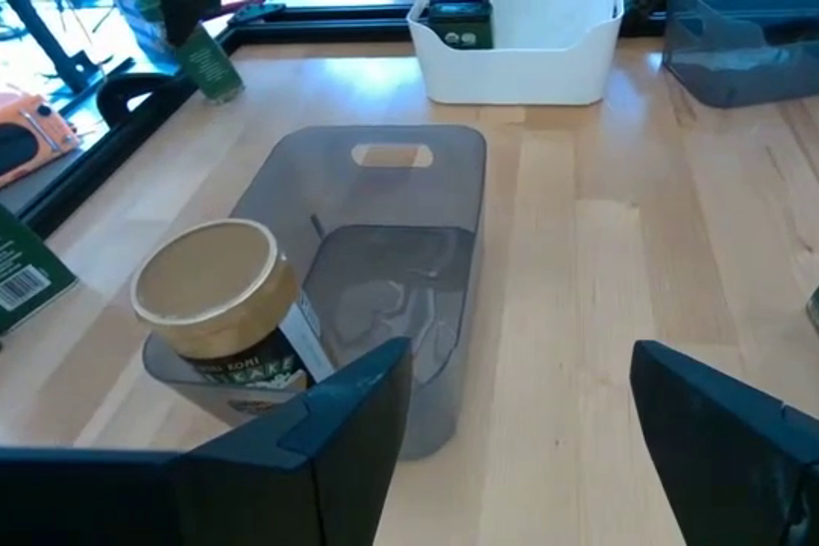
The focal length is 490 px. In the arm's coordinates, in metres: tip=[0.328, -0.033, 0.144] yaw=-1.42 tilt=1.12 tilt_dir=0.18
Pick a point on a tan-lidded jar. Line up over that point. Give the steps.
Tan-lidded jar: pixel (211, 296)
Where the gripper would land: below the picture
Gap right in the picture ~ -0.126 m
Gap up in the picture ~ 0.077 m
Picture right, in the arm's axes = (cos(yaw), sin(yaw)) = (cos(-1.42), sin(-1.42)) = (0.150, -0.989)
Picture up, in the arm's axes = (-sin(yaw), cos(yaw)) = (0.989, 0.150)
Move = gap right * picture right + gap up * picture up = -0.126 * (0.150, -0.989) + 0.077 * (0.989, 0.150) = (0.057, 0.136) m
New position = tip + move = (0.328, -0.033) + (0.057, 0.136) = (0.385, 0.103) m
Distance to move = sqrt(0.057**2 + 0.136**2) = 0.147 m
Already lined up (within 0.02 m)? 0.147 >= 0.02, so no
